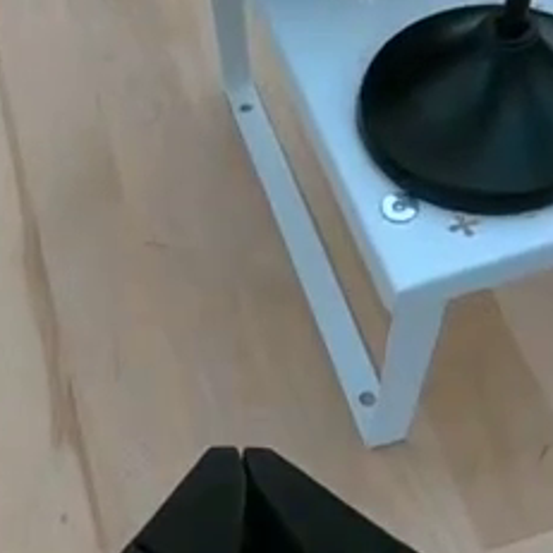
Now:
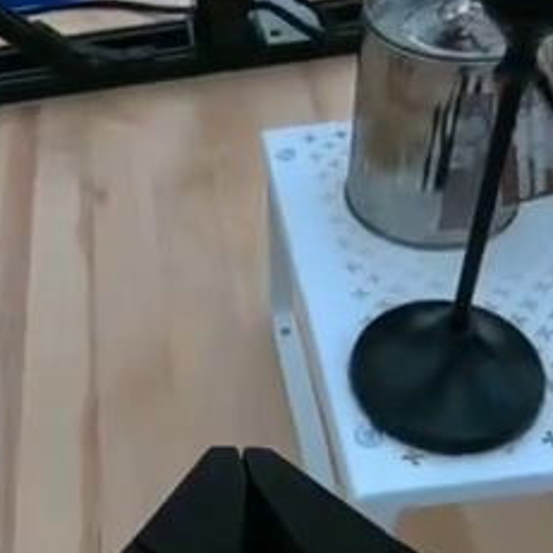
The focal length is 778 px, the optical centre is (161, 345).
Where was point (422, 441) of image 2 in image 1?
[472, 201]
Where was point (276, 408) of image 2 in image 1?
[248, 201]
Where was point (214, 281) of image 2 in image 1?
[149, 60]
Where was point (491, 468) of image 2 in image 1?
out of view
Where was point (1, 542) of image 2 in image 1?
out of view
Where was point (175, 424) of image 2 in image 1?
[134, 242]
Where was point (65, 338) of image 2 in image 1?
out of view
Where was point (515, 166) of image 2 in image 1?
out of view
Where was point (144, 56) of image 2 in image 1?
out of view
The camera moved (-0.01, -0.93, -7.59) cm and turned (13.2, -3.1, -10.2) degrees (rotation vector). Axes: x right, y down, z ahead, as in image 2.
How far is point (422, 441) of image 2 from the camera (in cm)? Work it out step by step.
In image 1: (472, 201)
Lens distortion: small
With the camera's turn undone = (472, 201) rotated by (-13.2, 3.1, 10.2) degrees = (524, 442)
Disparity in x = 524 − 422 = 102 px
Pixels from centre = 524 − 161 = 363 px
Depth = (focal length × move right − pixels from centre × move ahead) / disparity = (778 × (-0.01) − 363 × (-7.59)) / 102 = (-7.78 − (-2755.17)) / 102 = 2747.39 / 102 = 26.9 cm
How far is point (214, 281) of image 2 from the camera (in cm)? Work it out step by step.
In image 1: (149, 60)
Lens distortion: small
With the camera's turn undone = (149, 60) rotated by (-13.2, 3.1, 10.2) degrees = (223, 255)
Disparity in y = 255 − 281 = -26 px
Pixels from centre = 255 − 345 = -90 px
Depth = (focal length × move down − pixels from centre × move ahead) / disparity = (778 × (-0.93) − (-90) × (-7.59)) / (-26) = (-723.54 − 683.1) / (-26) = -1406.64 / (-26) = 54.1 cm
